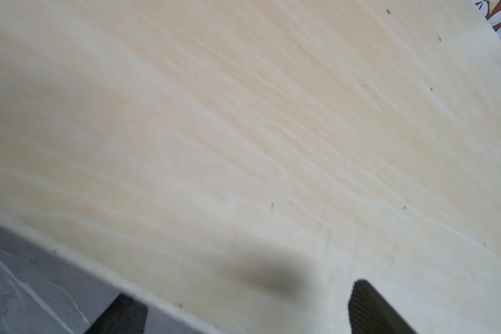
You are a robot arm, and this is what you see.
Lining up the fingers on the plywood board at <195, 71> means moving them 18 mm left and 60 mm up.
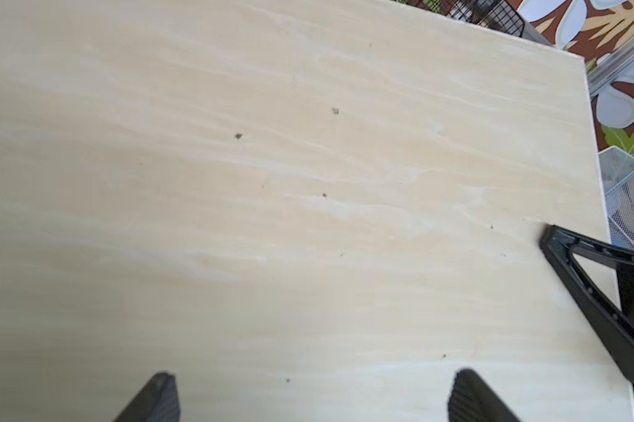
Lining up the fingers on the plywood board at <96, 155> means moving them 98 mm left and 7 mm up.
